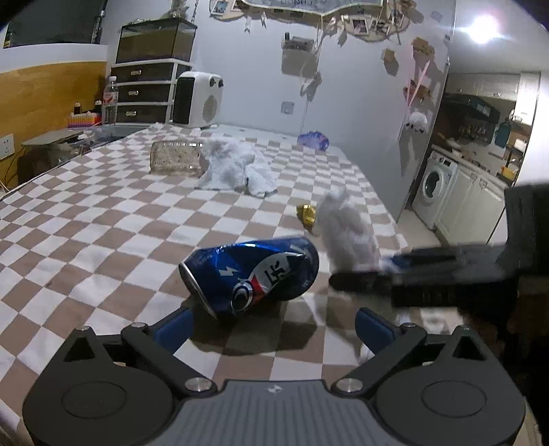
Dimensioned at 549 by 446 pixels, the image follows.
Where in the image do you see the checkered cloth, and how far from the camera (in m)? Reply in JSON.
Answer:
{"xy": [102, 220], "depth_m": 0.283}

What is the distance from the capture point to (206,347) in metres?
0.179

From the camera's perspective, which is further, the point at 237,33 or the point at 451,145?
the point at 451,145

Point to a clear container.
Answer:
(174, 157)

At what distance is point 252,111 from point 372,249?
3.467 ft

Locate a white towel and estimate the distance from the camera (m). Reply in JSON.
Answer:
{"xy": [236, 167], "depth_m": 0.430}

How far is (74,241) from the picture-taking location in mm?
238

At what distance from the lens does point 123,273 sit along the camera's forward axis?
0.220 m

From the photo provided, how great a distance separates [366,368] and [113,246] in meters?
0.278

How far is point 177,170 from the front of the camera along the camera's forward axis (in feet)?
1.454

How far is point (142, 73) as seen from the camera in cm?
74.6

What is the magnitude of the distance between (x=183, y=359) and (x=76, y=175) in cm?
46.1

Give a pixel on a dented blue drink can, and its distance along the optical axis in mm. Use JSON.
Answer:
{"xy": [250, 273], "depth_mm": 158}

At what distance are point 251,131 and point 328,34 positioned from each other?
57.1 centimetres

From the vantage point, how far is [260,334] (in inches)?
7.87

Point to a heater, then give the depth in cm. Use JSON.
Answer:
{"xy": [197, 100], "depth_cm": 75.4}

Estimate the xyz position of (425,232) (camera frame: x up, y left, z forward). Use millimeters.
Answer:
(197, -1616, 2404)

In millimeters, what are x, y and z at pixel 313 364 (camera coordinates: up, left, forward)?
(-87, -30, 183)

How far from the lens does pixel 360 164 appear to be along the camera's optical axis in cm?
109.1

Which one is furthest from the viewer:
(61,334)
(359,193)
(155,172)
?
(359,193)

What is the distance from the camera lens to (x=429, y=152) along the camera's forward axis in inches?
104.22

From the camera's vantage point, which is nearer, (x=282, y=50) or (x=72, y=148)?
(x=72, y=148)

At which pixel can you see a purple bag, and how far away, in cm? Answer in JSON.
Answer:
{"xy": [314, 139], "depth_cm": 81.2}
